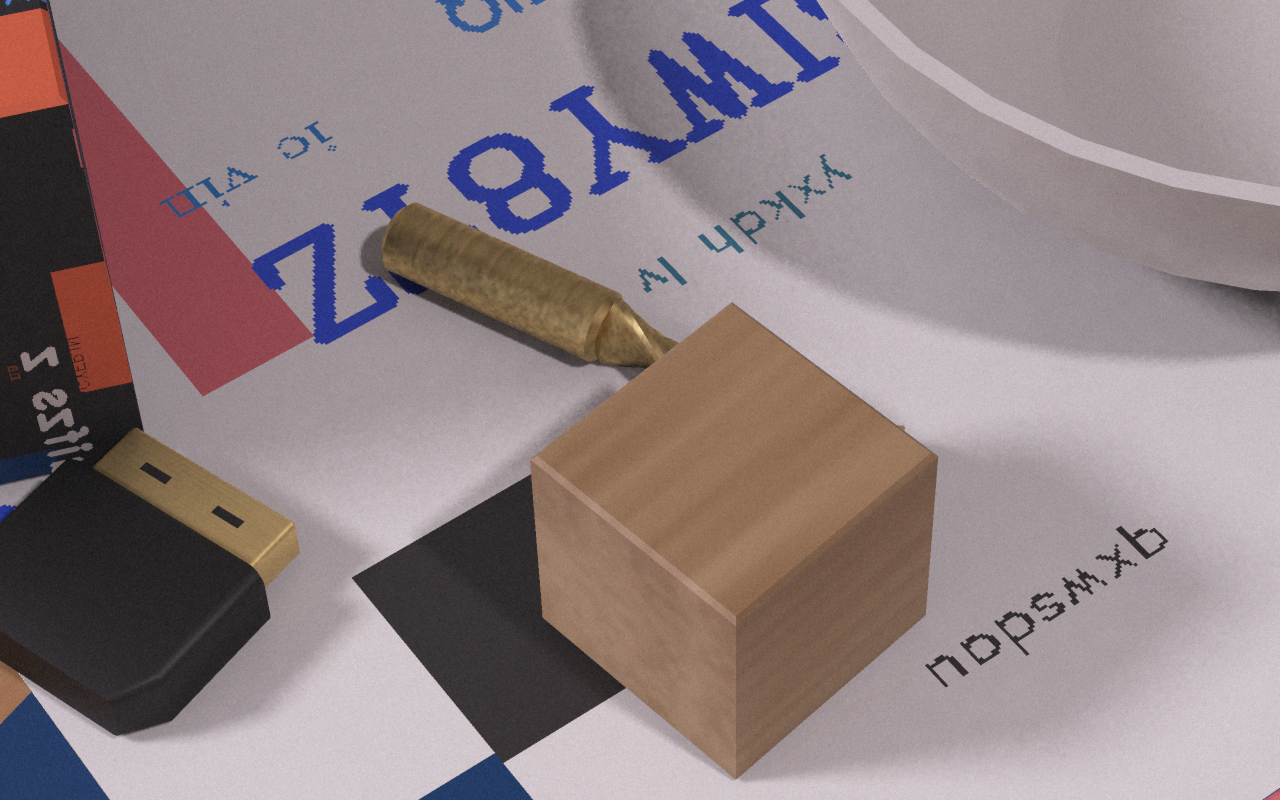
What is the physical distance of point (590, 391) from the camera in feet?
1.47

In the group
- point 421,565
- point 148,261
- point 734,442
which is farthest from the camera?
point 148,261

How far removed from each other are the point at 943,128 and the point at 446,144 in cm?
9.0

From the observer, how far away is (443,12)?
19.44 inches

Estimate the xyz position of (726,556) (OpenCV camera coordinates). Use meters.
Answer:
(0.010, 0.019, 0.386)

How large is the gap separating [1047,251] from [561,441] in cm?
9.6

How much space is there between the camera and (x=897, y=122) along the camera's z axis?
0.48 m

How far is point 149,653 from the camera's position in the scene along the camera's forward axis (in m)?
0.41

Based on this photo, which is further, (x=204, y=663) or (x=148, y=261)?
(x=148, y=261)

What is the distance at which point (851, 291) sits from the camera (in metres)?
0.46

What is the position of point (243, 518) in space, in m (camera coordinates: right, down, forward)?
(-0.051, 0.015, 0.424)

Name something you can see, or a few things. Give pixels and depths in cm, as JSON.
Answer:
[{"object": "block", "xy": [734, 536], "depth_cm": 38.8}]

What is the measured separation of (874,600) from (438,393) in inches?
2.94

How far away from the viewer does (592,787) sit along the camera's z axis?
40.8cm

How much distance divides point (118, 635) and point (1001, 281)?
134 millimetres

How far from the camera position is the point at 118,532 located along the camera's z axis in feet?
1.38

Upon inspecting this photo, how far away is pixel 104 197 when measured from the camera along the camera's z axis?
1.548 ft
